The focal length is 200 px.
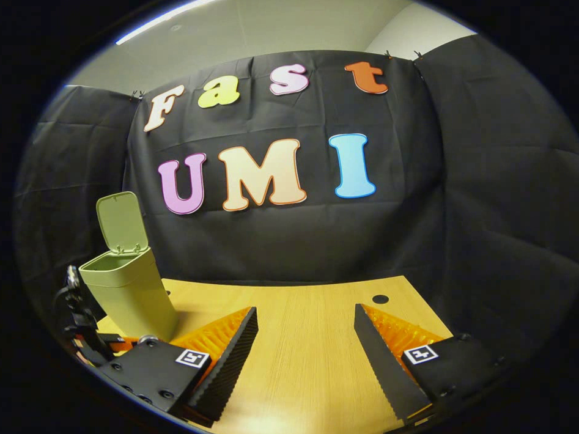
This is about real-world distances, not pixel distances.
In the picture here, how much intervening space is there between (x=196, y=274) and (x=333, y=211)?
2.310 ft

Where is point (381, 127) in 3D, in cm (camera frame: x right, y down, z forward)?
(37.1, -43.5, 70.3)

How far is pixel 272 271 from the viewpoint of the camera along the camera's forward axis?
0.802 m

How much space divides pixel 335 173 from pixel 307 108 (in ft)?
1.176

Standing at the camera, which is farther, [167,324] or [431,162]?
[431,162]

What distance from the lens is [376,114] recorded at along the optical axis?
703 millimetres

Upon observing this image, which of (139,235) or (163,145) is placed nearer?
(139,235)

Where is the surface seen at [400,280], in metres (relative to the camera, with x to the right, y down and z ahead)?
(0.392, 0.249, 0.600)

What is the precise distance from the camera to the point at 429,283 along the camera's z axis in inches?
28.73

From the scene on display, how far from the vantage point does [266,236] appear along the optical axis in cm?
78.9

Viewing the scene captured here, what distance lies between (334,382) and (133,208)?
66.1 cm

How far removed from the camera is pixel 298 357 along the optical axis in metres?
0.329

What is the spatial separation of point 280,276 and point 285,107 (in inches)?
32.54

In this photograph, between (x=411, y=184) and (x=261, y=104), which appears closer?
(x=411, y=184)

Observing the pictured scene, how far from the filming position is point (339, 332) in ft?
1.314

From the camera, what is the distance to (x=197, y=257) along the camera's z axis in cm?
84.2

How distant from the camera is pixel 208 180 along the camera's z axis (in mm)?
810

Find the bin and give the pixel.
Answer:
(128, 290)
